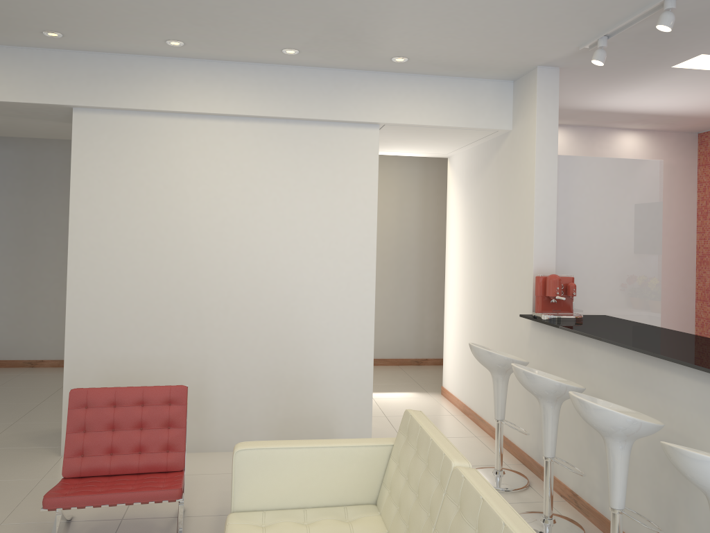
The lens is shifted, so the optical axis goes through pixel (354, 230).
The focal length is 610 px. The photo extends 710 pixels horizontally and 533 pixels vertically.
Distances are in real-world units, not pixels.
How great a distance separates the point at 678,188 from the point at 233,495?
6629 millimetres

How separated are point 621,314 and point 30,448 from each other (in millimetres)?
5006

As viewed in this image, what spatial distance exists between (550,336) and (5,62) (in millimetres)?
4644

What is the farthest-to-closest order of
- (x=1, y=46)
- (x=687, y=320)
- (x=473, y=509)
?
1. (x=687, y=320)
2. (x=1, y=46)
3. (x=473, y=509)

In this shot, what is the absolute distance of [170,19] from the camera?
4.09m

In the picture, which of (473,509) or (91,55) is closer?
(473,509)

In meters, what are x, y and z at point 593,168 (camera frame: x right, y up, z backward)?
(2.00, 0.51, -5.16)

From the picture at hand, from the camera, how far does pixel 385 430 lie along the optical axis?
18.8 feet

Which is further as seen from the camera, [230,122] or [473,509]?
[230,122]

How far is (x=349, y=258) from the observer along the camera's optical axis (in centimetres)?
522

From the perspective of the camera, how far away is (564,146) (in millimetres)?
7248

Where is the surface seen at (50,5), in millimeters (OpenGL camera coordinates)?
(-1923, 1422, -3882)

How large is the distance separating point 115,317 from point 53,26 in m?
2.22

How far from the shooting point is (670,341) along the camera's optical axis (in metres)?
3.64

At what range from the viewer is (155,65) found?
4914 mm

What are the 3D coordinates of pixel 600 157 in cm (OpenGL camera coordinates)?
(206, 61, -517)

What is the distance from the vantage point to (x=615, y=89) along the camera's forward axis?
219 inches

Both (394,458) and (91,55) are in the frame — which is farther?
(91,55)

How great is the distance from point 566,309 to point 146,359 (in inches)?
131

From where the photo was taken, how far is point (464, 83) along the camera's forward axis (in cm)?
531

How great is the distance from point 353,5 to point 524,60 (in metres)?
1.69

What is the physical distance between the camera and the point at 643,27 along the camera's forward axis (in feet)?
13.1

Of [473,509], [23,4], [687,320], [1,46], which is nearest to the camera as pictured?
[473,509]
